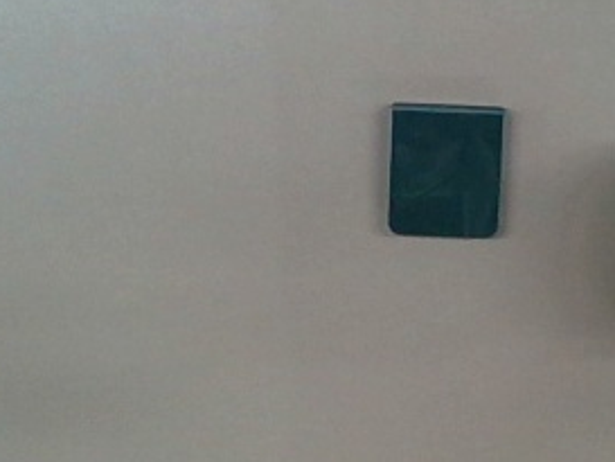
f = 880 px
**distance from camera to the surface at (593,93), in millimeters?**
538 millimeters

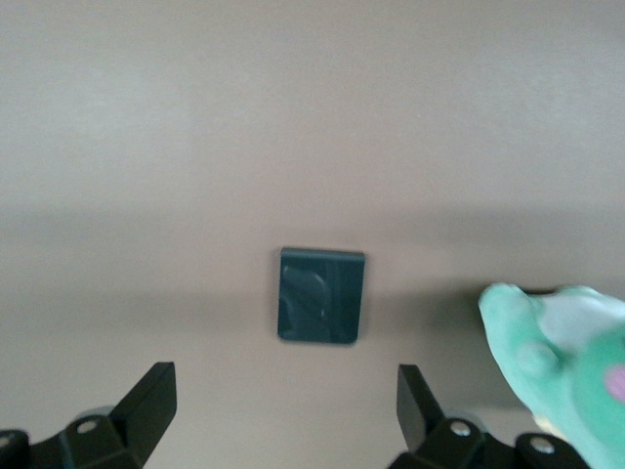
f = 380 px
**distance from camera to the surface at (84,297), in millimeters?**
342 millimeters

